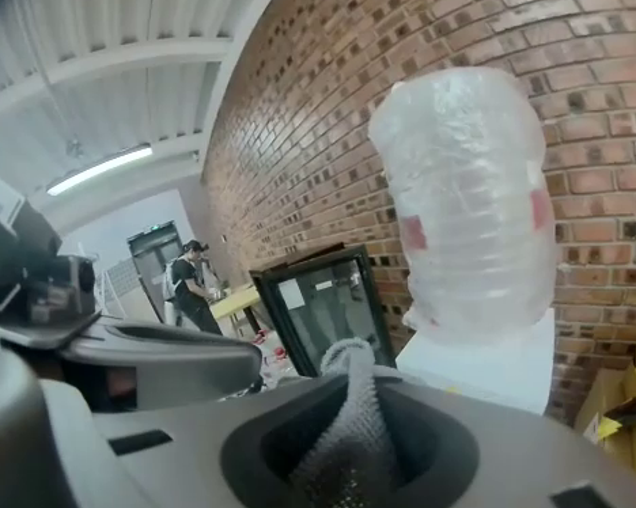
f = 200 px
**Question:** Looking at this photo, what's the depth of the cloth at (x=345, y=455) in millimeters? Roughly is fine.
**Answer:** Roughly 64 mm.

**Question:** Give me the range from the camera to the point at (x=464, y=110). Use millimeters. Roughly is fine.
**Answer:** The point at (x=464, y=110) sits about 168 mm away.

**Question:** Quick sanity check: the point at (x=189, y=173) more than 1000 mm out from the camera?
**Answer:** Yes.

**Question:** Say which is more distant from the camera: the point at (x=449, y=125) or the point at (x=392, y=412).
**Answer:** The point at (x=449, y=125), I'd say.

